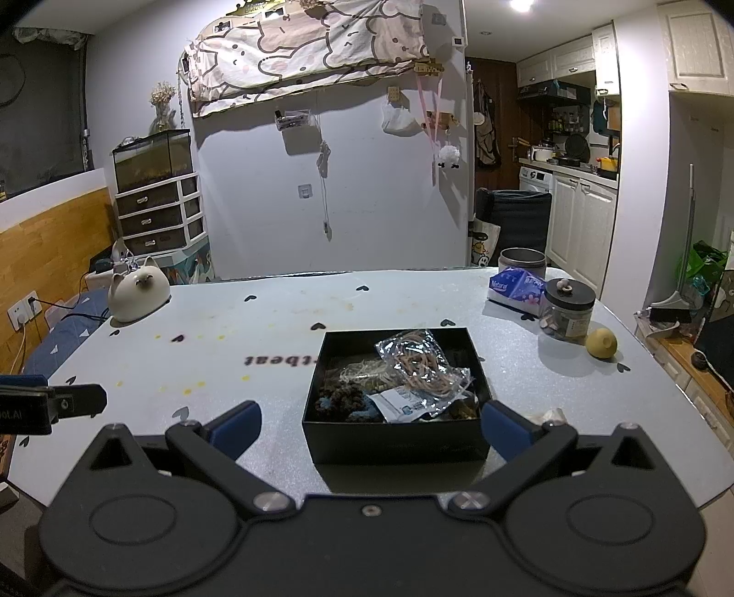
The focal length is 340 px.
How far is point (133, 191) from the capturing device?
3.448 feet

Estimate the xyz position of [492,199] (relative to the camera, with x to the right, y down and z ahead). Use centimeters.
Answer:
(51.4, -52.3, 136.7)

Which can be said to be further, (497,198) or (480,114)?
(480,114)

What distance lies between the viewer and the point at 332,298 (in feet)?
2.378

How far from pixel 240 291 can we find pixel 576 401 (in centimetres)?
74.2

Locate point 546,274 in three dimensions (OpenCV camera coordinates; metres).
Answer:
(0.431, -0.111, 0.779)

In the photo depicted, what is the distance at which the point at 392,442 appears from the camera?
0.335 m

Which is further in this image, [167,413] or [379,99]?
[379,99]

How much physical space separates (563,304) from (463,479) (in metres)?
0.347

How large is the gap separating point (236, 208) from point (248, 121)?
385 mm

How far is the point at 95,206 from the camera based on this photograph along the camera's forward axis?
1.158 m

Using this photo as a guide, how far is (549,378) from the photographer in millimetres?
459

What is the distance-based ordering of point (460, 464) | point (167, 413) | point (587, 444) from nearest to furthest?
1. point (587, 444)
2. point (460, 464)
3. point (167, 413)

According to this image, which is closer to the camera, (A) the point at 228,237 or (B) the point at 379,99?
(B) the point at 379,99

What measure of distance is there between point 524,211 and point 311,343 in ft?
4.078

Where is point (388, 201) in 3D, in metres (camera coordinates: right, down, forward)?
(0.057, -0.477, 1.339)

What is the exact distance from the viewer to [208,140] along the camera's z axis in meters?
1.183

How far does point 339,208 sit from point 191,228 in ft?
2.074

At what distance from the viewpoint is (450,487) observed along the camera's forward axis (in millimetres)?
323

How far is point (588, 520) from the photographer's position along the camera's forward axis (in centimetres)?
4.3

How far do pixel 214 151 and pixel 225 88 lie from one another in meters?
0.283

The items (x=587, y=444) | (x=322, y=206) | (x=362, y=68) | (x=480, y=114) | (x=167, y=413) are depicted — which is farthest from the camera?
(x=480, y=114)

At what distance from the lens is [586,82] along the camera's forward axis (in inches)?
73.88
